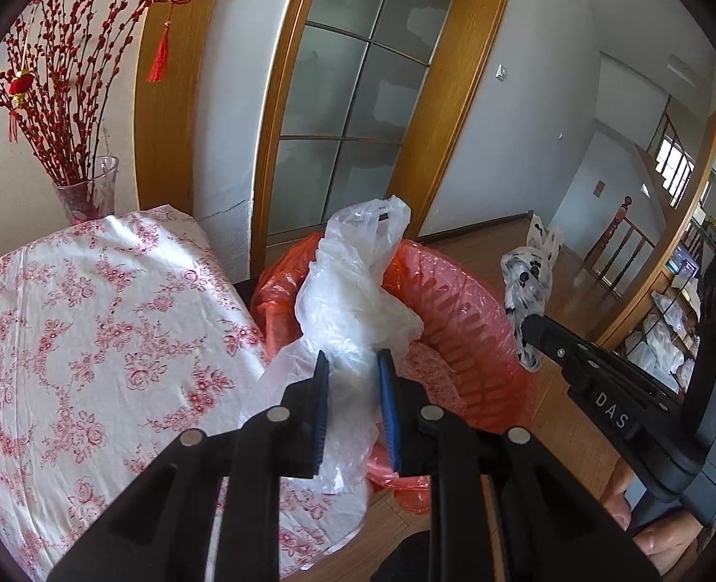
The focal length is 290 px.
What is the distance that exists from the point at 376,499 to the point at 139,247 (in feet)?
2.822

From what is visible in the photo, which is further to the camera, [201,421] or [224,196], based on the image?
[224,196]

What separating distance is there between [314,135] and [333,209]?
0.471m

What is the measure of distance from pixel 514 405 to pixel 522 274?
0.159 metres

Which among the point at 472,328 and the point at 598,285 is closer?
the point at 472,328

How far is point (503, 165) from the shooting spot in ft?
5.981

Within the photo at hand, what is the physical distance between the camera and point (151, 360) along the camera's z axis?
0.576 ft

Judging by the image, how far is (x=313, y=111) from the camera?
103.5 cm

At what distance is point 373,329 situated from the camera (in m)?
0.115

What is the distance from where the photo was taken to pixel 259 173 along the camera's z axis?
77.5cm

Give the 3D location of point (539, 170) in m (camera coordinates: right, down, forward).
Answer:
(1.914, -1.266, 2.405)

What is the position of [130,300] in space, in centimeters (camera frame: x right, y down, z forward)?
(-20.8, 0.9, 20.3)

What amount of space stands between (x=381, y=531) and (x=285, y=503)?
2.471ft

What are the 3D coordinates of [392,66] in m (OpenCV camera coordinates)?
(0.169, -1.068, 1.065)

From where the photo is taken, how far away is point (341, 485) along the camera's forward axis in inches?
3.94

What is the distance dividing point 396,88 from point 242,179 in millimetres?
962

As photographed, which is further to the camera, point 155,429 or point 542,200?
point 542,200

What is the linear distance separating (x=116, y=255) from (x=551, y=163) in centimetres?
371.4

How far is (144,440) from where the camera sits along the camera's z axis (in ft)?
0.433

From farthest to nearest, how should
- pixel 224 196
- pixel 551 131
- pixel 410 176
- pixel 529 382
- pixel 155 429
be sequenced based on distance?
pixel 551 131 > pixel 410 176 > pixel 224 196 > pixel 529 382 > pixel 155 429

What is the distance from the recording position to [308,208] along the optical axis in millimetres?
1420

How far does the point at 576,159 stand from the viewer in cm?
327.6

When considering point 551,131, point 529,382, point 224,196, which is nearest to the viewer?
point 529,382
